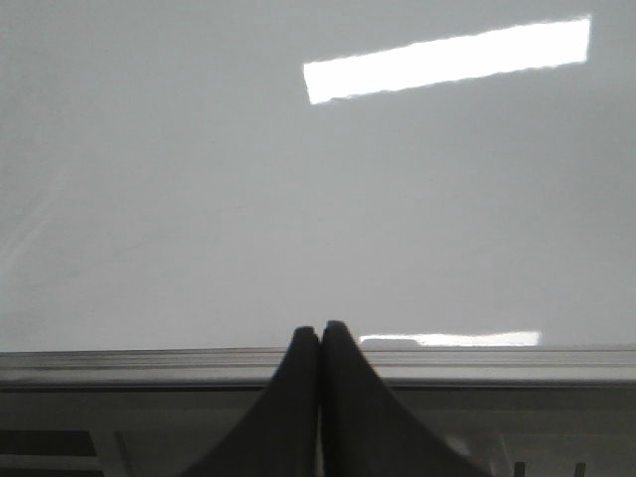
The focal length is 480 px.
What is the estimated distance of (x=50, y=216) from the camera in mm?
332

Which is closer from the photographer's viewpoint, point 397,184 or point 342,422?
point 342,422

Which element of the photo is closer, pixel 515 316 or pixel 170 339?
pixel 515 316

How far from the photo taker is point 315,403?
0.08 metres

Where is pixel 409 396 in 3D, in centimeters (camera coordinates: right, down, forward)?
(5.0, 9.6, 27.8)

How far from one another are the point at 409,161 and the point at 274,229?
9.3cm

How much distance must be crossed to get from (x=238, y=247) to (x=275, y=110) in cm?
9.3

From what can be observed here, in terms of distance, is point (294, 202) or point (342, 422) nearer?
point (342, 422)

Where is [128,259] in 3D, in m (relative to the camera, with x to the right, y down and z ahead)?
(-0.124, 0.021, 0.315)

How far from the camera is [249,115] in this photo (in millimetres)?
323

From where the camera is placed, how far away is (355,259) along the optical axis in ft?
0.95

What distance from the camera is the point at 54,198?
33.4 centimetres

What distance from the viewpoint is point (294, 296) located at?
0.29 metres

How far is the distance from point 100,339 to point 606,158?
1.050 ft

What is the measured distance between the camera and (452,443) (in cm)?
33.9

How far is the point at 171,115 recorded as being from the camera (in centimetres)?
33.2

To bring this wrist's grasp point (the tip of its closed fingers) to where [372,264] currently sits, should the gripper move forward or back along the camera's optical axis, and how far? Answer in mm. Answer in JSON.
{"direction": "forward", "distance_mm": 171}

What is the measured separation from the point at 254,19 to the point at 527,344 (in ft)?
0.88

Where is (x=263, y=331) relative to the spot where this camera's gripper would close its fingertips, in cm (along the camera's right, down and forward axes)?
(-3.5, 3.0, 17.2)

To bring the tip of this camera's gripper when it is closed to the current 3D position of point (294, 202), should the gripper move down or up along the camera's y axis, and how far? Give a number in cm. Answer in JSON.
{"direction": "up", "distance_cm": 4.8}

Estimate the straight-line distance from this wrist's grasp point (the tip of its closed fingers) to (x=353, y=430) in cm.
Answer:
4.6

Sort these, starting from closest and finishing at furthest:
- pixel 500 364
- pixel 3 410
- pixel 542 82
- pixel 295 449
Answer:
pixel 295 449 < pixel 500 364 < pixel 542 82 < pixel 3 410

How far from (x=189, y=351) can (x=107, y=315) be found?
0.195 ft

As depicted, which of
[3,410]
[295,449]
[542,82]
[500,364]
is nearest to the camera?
[295,449]

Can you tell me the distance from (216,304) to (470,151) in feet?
0.59

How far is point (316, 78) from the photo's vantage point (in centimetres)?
32.0

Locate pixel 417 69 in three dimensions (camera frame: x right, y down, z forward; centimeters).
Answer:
(6.1, -10.1, 31.0)
